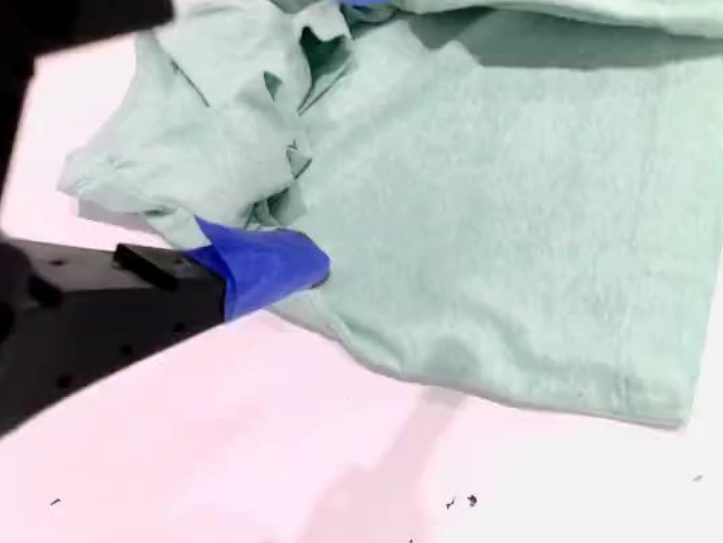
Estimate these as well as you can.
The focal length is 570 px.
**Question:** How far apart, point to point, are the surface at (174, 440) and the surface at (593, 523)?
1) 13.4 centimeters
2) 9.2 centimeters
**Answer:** 1) 13.4 centimeters

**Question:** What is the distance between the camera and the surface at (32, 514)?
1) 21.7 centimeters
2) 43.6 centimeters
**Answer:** 1) 21.7 centimeters

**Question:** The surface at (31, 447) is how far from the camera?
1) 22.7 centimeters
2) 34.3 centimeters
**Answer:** 1) 22.7 centimeters

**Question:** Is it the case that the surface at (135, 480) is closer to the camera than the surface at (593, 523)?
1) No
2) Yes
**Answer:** 1) No

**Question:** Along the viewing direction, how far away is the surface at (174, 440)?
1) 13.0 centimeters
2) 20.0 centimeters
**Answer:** 2) 20.0 centimeters

